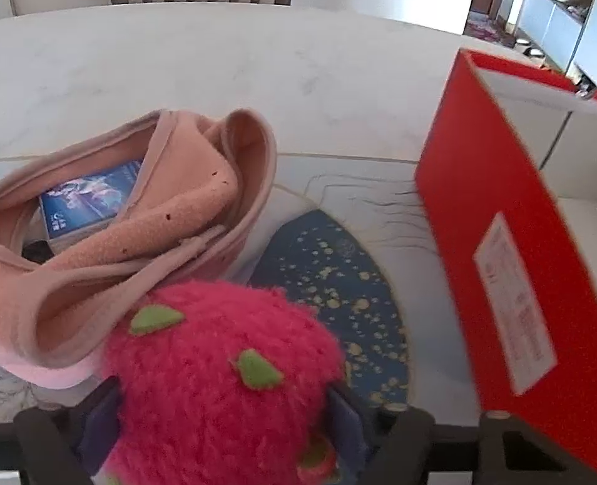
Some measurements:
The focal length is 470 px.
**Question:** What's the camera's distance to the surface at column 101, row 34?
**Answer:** Its depth is about 430 millimeters.

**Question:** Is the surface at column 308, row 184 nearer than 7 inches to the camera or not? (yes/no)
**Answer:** no

